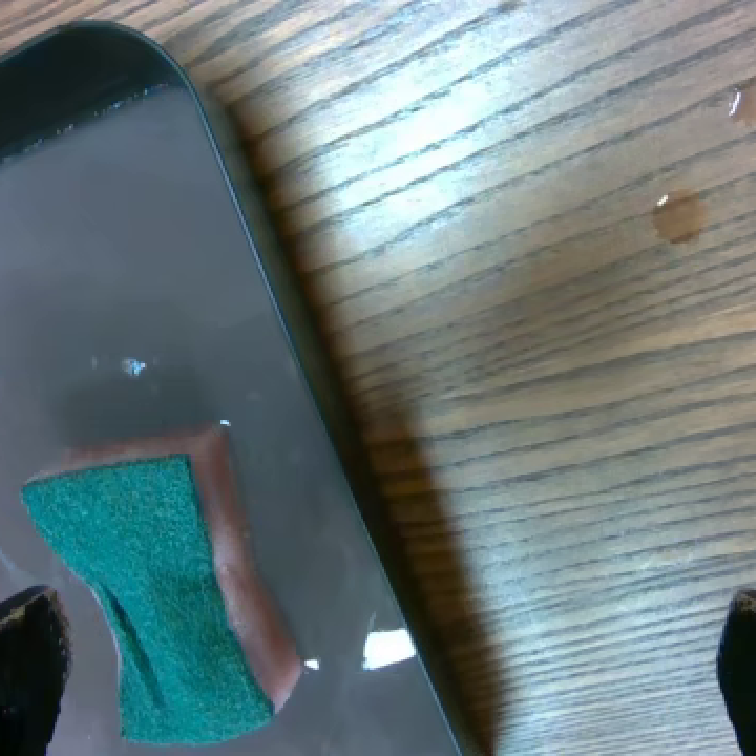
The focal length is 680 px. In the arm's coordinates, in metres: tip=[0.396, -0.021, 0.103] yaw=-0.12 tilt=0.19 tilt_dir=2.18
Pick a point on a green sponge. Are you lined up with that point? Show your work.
Green sponge: pixel (114, 513)
Going straight down, the gripper lands at: (440, 391)
Gap right in the picture ≈ -0.090 m
Gap up in the picture ≈ -0.032 m
Picture right, in the arm's axes = (cos(yaw), sin(yaw)) = (cos(-0.12), sin(-0.12)) = (0.993, -0.120)
Picture up, in the arm's axes = (-sin(yaw), cos(yaw)) = (0.120, 0.993)
Move = gap right * picture right + gap up * picture up = -0.090 * (0.993, -0.120) + (-0.032) * (0.120, 0.993) = (-0.093, -0.021) m
Target = tip + move = (0.396, -0.021) + (-0.093, -0.021) = (0.303, -0.042) m
Length of the move = sqrt((-0.093)^2 + (-0.021)^2) = 0.095 m
Lined up (within 0.02 m)? 0.095 >= 0.02, so no
